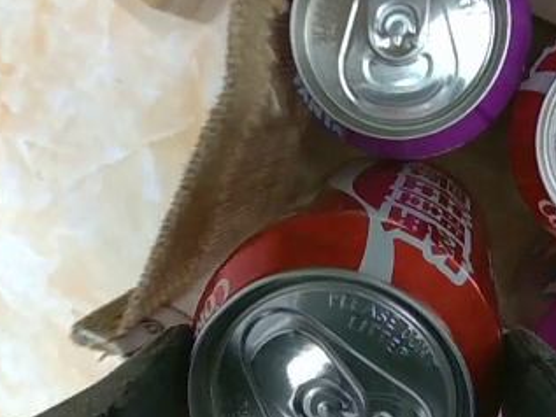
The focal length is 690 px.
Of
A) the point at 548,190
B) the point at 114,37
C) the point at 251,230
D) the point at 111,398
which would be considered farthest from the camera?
the point at 114,37

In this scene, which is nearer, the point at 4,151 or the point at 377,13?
the point at 377,13

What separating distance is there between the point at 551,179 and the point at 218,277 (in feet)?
0.284

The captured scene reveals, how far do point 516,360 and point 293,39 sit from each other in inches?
3.82

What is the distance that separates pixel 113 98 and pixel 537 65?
0.203m

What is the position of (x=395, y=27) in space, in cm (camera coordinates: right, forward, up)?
(2.9, 16.8, 4.4)

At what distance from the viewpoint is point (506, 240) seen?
27.4 centimetres

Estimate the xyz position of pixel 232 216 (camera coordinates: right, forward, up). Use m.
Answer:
(-0.012, 0.195, -0.002)

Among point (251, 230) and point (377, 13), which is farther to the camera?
point (251, 230)

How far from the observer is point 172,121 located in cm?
31.2

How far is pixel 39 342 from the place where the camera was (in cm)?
34.8

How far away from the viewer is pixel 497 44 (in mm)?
164

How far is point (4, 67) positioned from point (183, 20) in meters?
0.091

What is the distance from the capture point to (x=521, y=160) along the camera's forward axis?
0.172 metres

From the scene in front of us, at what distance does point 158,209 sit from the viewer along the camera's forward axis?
1.050ft

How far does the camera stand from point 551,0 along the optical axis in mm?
236

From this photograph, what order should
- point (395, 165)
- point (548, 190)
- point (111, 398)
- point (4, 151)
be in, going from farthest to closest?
point (4, 151) → point (395, 165) → point (548, 190) → point (111, 398)

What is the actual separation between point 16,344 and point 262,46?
0.254 metres

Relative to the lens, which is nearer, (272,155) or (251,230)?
(272,155)

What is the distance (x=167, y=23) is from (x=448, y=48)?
171 millimetres

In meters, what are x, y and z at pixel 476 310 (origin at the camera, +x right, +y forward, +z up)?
(0.036, 0.122, -0.019)

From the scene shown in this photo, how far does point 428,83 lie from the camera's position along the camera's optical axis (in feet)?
0.554

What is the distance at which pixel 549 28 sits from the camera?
0.254 meters
